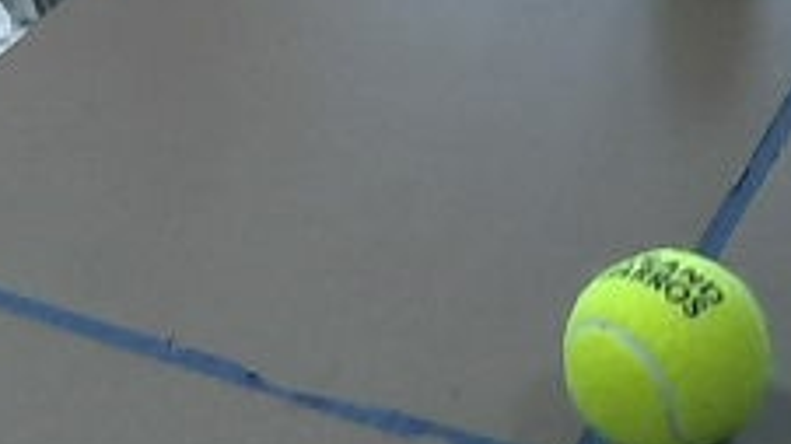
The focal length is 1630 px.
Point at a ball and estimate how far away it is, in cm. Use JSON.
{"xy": [670, 351], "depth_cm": 51.5}
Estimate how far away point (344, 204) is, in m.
0.694
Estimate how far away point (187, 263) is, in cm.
67.8
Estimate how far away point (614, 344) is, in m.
0.522
